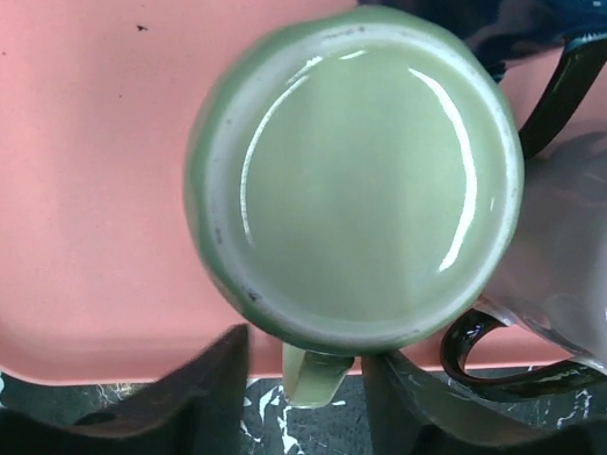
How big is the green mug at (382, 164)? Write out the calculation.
Physical size ~ 7.5 cm
Opposite edges: (211, 275), (498, 89)
Size in the image = sqrt((498 - 211)**2 + (275 - 89)**2) = 342 px
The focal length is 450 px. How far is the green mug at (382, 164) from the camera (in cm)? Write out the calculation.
Distance from the camera = focal length * physical size / size in the image = 450 * 7.5 / 342 = 9.9 cm
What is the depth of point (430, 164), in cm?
9.9
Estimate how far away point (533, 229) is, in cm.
14.8
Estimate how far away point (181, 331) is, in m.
0.191
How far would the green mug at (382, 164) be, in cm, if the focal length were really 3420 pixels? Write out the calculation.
Distance from the camera = focal length * physical size / size in the image = 3420 * 7.5 / 342 = 75.0 cm
